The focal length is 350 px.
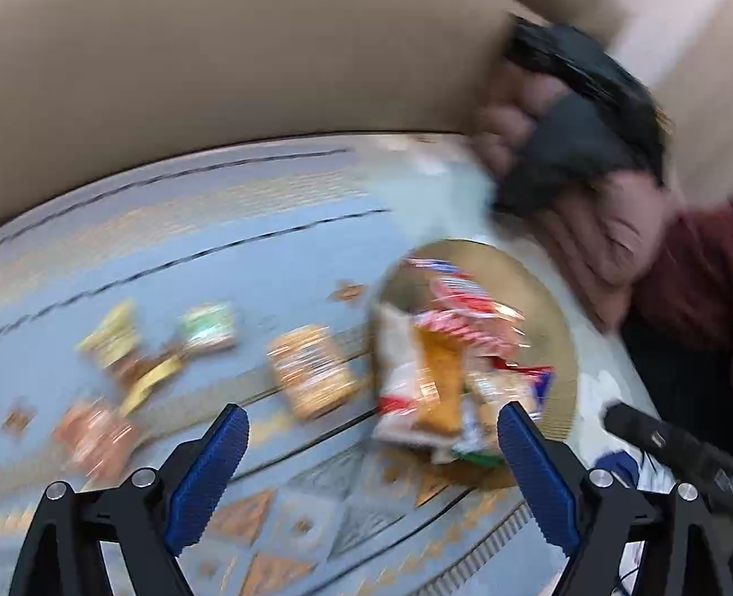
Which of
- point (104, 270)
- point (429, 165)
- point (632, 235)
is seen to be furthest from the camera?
point (429, 165)

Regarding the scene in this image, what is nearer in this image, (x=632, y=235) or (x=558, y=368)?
(x=558, y=368)

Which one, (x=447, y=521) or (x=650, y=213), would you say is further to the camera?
(x=650, y=213)

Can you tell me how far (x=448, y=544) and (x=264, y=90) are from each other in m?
0.566

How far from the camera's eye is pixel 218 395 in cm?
27.9

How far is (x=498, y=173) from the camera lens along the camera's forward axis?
582 millimetres

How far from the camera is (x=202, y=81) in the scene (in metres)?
0.314

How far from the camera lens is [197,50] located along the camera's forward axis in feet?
0.921

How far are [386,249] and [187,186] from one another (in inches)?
10.18

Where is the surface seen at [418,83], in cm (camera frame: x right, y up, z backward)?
(8.6, 36.1, -49.8)

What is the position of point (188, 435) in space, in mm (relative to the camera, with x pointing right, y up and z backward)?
(-154, -116, -253)

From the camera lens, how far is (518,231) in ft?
1.868

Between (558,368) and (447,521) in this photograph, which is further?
(558,368)

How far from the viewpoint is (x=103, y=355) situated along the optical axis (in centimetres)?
23.1

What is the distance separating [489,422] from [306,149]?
1.381 ft

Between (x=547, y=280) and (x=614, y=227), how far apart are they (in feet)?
0.508

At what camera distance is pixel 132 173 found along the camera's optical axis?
33.0 cm

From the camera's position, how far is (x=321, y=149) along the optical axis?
0.473 metres

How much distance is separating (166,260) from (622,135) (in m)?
0.648

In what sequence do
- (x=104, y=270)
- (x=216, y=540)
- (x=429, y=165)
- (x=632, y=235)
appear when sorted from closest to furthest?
(x=216, y=540) < (x=104, y=270) < (x=632, y=235) < (x=429, y=165)

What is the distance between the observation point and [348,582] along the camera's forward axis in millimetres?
233

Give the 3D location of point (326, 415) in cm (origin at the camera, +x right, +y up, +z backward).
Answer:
(-3.7, -10.8, -30.5)

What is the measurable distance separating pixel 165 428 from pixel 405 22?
0.582 m
